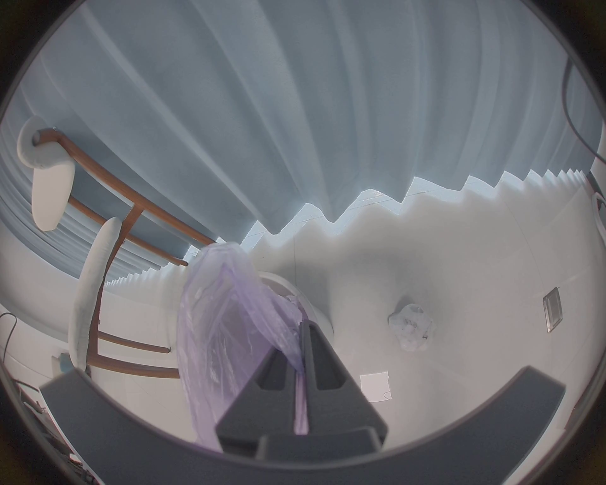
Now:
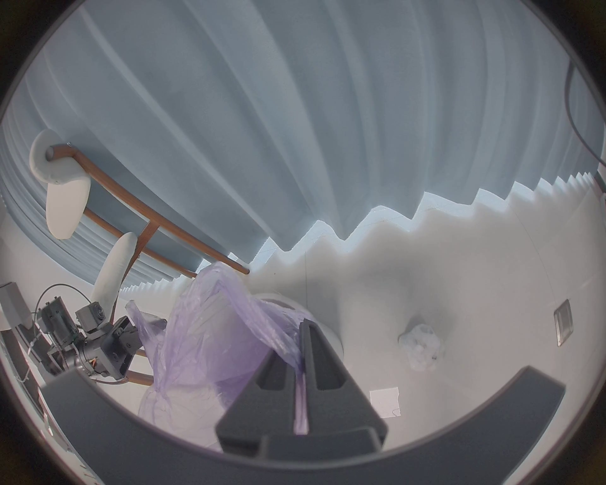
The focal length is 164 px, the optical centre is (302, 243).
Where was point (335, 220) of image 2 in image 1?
[324, 203]
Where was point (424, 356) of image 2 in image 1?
[414, 336]
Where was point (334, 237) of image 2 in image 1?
[323, 220]
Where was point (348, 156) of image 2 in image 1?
[338, 136]
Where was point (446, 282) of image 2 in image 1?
[434, 265]
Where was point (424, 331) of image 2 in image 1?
[415, 310]
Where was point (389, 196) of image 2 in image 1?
[379, 179]
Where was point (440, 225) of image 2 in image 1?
[428, 210]
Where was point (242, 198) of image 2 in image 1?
[230, 178]
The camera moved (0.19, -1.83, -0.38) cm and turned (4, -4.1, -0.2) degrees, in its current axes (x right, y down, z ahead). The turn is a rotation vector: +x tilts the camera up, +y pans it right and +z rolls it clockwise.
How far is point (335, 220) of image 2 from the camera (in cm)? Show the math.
Match in image 1: (324, 203)
Lens distortion: small
Without the rotation = (324, 203) rotated by (-4, 4.1, 0.2) degrees = (336, 215)
Disparity in y = 215 − 220 = -5 px, too small to triangulate
Depth by eye ≈ 44.4 cm
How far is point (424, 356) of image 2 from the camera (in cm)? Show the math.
Match in image 1: (414, 336)
Lens distortion: too large to triangulate
Depth by eye ≈ 24.8 cm
